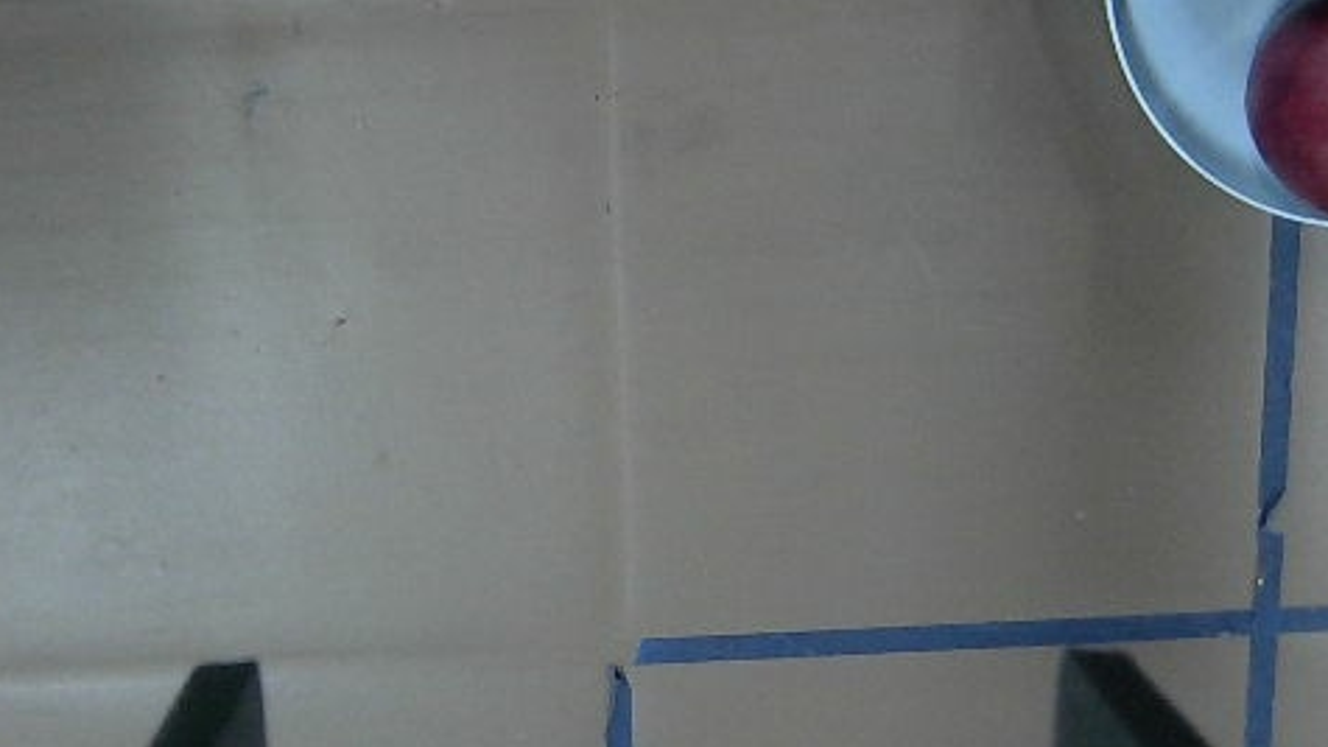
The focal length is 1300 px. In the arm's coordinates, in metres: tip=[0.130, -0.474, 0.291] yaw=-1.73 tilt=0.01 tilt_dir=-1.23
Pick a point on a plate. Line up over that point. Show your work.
Plate: at (1178, 76)
Going straight down, the gripper lands at: (591, 304)
Gap right in the picture ~ 0.198 m
Gap up in the picture ~ 0.073 m
Picture right, in the arm's axes = (cos(yaw), sin(yaw)) = (cos(-1.73), sin(-1.73)) = (-0.159, -0.987)
Picture up, in the arm's axes = (-sin(yaw), cos(yaw)) = (0.987, -0.159)
Move = gap right * picture right + gap up * picture up = 0.198 * (-0.159, -0.987) + 0.073 * (0.987, -0.159) = (0.041, -0.207) m
Target = tip + move = (0.130, -0.474) + (0.041, -0.207) = (0.171, -0.681) m
Distance to move = sqrt(0.041**2 + (-0.207)**2) = 0.211 m
Lined up before the move (within 0.02 m)? 0.211 >= 0.02, so no
